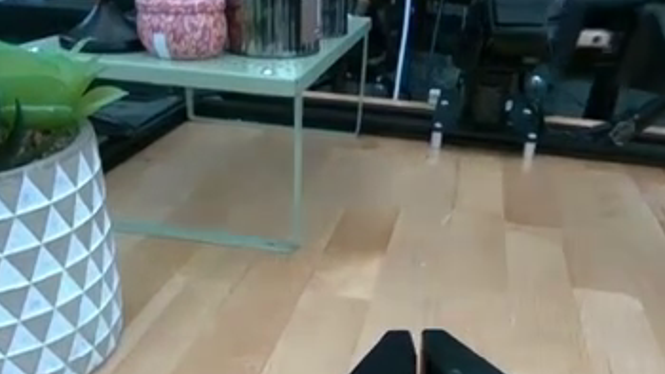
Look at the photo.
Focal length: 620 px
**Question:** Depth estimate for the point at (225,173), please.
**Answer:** 0.613m.

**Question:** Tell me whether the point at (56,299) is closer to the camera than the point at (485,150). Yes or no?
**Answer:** Yes.

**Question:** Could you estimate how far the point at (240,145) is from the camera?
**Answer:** 0.693m.

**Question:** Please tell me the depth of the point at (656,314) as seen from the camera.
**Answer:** 0.400m.

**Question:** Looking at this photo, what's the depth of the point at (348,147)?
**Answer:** 0.699m.

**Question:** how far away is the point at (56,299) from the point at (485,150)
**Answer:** 0.516m.

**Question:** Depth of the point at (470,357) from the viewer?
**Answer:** 0.089m.

